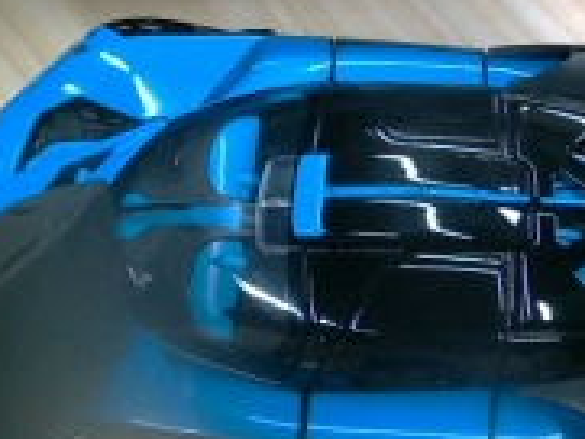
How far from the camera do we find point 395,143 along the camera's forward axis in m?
0.090

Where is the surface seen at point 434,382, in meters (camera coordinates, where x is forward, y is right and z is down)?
(0.087, 0.018, 0.020)

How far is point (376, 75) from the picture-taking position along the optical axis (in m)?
0.101

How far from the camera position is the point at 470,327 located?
8.3 cm

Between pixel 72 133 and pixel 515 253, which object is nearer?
pixel 515 253

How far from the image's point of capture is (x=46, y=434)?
0.076 metres

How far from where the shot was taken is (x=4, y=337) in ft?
0.226

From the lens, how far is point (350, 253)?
0.084 m

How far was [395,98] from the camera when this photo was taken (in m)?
0.092

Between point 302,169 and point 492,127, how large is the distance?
0.086ft

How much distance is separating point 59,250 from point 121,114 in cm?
3.5

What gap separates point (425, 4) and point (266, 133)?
6.0 centimetres

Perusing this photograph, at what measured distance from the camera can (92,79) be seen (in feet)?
0.368

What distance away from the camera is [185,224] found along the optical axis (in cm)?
9.1

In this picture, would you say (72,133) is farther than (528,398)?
Yes

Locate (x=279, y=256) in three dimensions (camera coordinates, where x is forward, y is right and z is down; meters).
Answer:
(0.095, -0.001, 0.005)

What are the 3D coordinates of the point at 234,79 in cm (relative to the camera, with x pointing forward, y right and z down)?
(10.5, -0.8, -2.1)

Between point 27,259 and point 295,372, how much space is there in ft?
0.121

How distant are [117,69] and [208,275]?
4.0 cm
